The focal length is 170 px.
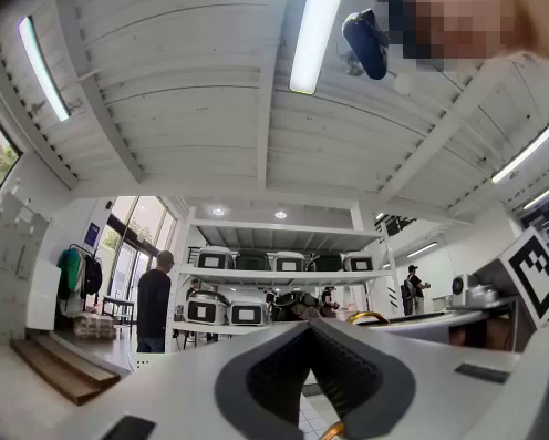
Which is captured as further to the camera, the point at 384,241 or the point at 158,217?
the point at 158,217

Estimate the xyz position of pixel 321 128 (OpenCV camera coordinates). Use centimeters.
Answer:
(46.6, -98.3, 163.0)

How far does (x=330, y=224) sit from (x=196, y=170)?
4279 millimetres

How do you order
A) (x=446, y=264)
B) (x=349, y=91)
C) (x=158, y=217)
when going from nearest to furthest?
(x=349, y=91) < (x=446, y=264) < (x=158, y=217)

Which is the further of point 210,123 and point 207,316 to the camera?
point 210,123

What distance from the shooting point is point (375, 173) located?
2.08m

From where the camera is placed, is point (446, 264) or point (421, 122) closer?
point (421, 122)

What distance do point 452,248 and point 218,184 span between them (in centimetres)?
571.8

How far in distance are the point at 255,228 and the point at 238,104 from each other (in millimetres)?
1190

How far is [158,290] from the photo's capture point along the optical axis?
4.485ft

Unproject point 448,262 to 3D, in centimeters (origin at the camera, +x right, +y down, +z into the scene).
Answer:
(478.0, 104.5, 303.4)

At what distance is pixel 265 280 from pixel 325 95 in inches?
70.96

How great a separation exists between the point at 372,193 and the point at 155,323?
3219mm

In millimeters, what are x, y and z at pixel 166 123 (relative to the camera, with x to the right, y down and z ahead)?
(-1181, -1050, 1598)

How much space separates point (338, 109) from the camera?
4.661ft

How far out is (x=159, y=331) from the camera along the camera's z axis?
1204 millimetres

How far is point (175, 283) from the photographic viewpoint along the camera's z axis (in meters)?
1.13

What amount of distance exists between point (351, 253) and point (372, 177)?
4.433 ft

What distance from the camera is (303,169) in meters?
2.17

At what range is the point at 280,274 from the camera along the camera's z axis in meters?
1.25

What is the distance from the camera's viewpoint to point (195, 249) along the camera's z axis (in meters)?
6.32

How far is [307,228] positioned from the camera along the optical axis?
148.5 centimetres

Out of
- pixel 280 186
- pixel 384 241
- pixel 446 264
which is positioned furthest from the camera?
pixel 446 264
